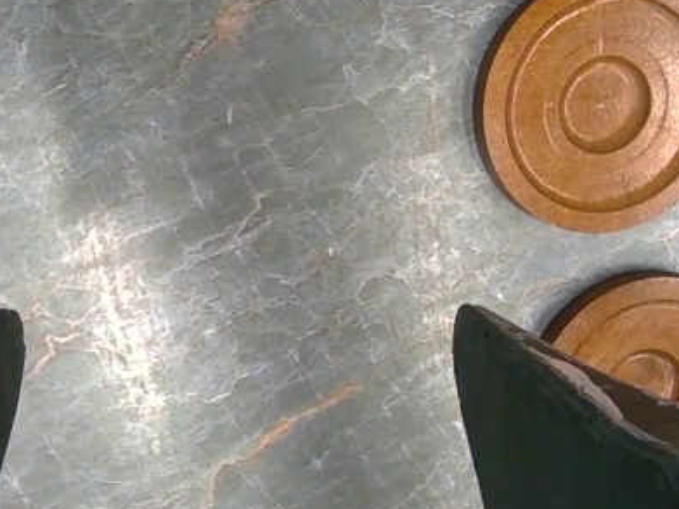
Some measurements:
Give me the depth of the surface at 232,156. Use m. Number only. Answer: 0.304
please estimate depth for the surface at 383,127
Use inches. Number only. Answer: 12.4
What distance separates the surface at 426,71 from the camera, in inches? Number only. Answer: 12.4
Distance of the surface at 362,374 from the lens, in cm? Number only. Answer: 34.3
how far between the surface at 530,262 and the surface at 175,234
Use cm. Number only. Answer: 15.8
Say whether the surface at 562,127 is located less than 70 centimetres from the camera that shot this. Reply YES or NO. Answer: YES
